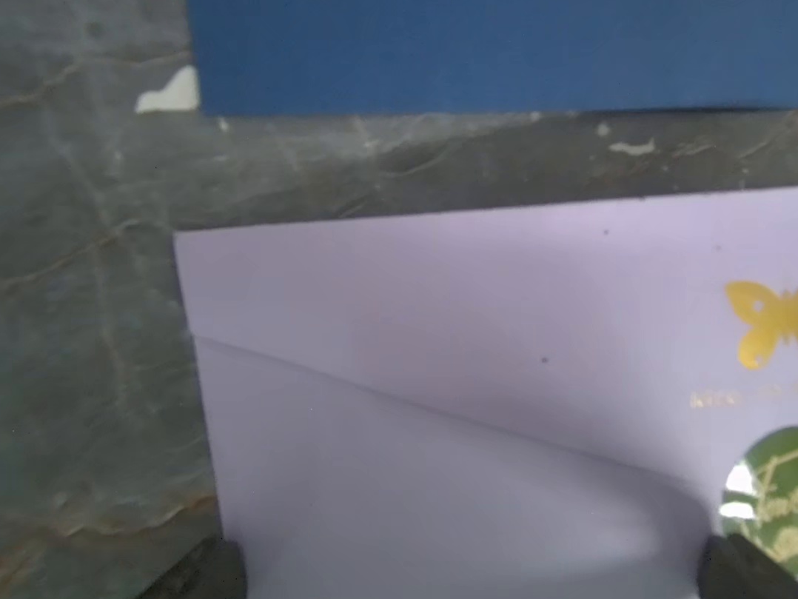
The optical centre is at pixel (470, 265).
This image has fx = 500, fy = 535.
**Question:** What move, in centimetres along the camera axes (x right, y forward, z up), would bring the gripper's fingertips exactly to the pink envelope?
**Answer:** 0.6, 1.4, 2.6

